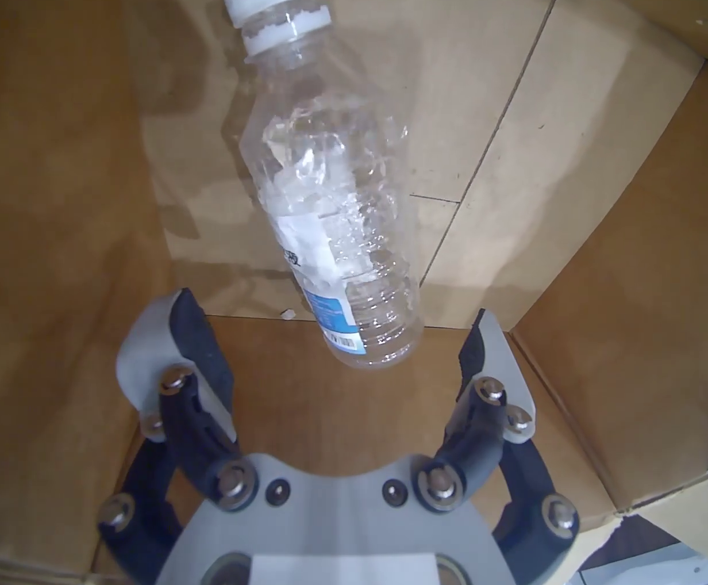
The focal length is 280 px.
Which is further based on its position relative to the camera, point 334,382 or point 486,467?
point 334,382

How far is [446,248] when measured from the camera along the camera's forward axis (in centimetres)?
19.7

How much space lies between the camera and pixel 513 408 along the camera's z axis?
80 millimetres

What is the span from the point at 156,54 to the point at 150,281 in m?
0.107

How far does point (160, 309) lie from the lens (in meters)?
0.096

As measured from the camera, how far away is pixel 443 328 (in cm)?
25.4

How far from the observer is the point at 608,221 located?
0.188 metres

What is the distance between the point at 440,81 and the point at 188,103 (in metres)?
0.119

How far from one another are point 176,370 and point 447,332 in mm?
221

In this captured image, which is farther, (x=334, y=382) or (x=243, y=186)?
(x=334, y=382)

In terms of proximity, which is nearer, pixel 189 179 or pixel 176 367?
pixel 176 367

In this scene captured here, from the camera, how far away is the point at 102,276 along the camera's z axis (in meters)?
0.102

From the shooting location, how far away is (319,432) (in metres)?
0.169

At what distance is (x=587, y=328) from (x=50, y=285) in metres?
0.294

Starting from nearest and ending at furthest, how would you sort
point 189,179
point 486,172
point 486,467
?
point 486,467
point 189,179
point 486,172

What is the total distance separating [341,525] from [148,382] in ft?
0.238

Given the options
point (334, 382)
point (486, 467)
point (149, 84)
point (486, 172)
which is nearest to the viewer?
point (486, 467)

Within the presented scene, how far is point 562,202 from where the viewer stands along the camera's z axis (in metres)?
0.185

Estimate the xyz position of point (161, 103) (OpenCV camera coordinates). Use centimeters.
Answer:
(-8.9, -8.8, 11.8)

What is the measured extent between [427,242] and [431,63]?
0.323 ft

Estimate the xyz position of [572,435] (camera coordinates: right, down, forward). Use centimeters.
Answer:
(15.5, 10.1, 19.0)

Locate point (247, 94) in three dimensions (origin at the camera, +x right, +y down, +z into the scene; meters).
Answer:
(-0.049, -0.091, 0.122)

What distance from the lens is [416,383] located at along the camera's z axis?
0.674 ft
